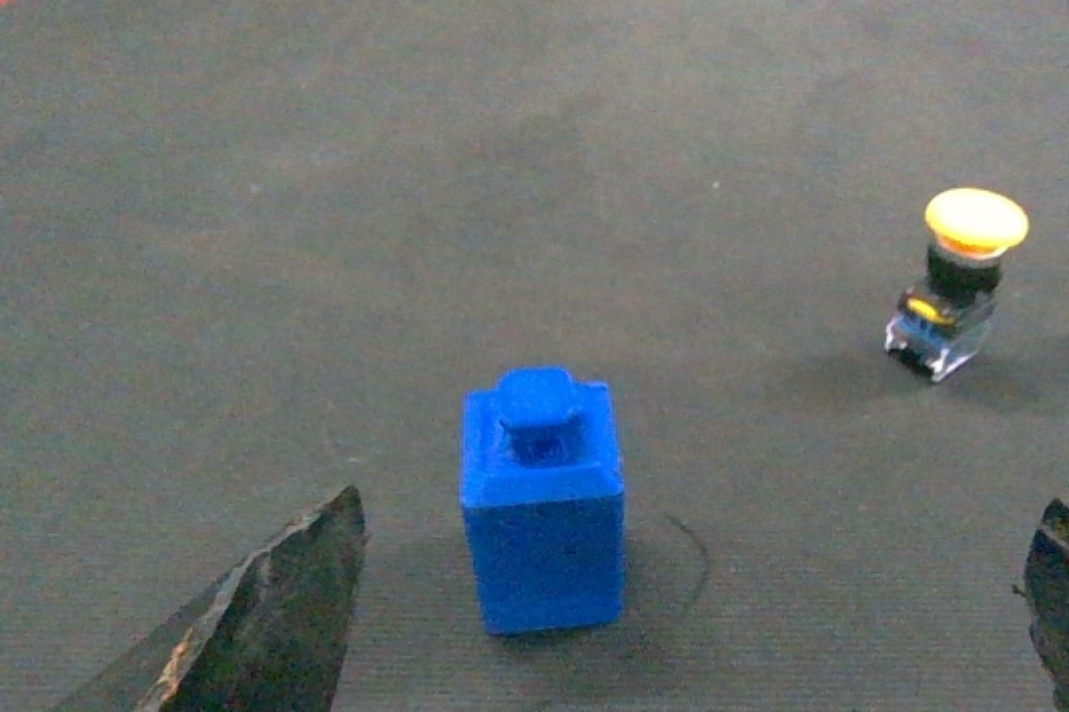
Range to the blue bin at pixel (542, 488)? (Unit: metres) The depth is 0.226 m.
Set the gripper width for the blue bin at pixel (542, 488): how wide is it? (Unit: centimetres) That'd be about 4.5 cm.
